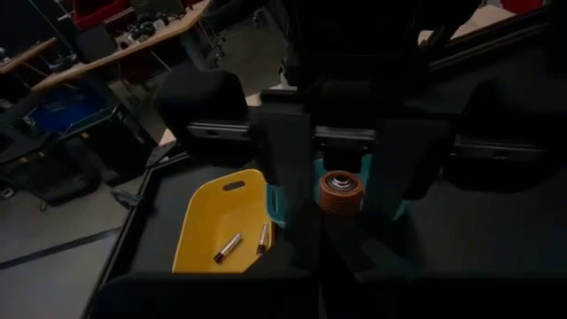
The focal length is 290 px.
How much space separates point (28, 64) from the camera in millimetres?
2790

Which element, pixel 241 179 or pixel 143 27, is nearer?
pixel 241 179

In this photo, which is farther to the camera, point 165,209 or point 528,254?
point 165,209

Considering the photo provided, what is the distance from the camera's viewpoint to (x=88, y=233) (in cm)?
197.8

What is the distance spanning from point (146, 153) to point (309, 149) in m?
2.337

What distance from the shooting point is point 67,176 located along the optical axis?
7.666 ft

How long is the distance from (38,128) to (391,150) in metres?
3.648

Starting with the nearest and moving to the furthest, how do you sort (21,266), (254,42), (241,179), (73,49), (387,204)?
(387,204), (241,179), (21,266), (73,49), (254,42)

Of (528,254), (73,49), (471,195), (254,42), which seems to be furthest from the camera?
(254,42)

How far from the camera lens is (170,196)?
502 millimetres

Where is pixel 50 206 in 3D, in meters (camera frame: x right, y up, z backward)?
(-2.035, -0.381, -2.462)

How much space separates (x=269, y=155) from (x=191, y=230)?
25.7cm

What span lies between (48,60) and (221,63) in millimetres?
1659

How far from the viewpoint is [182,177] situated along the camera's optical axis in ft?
1.734

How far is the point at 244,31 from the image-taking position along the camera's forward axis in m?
3.739

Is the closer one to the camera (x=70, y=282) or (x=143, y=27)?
(x=70, y=282)

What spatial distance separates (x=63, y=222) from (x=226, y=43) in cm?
262.9

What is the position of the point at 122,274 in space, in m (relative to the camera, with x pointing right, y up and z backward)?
(-0.234, -0.161, -0.409)

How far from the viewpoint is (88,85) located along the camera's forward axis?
2826 mm

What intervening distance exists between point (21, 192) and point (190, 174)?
3435 mm

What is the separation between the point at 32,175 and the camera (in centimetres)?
227.3

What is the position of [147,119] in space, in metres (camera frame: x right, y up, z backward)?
(-1.387, 0.431, -2.871)

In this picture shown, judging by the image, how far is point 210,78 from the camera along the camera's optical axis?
0.138 m
